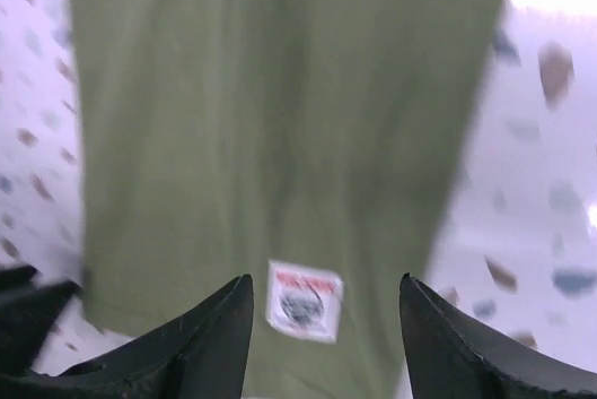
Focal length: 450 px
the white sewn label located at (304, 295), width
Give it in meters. 0.046 meters.
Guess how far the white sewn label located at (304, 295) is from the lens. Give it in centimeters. 25.5 centimeters.
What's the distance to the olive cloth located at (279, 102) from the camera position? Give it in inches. 8.6 inches.
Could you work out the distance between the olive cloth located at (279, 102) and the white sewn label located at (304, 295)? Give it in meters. 0.107 meters.
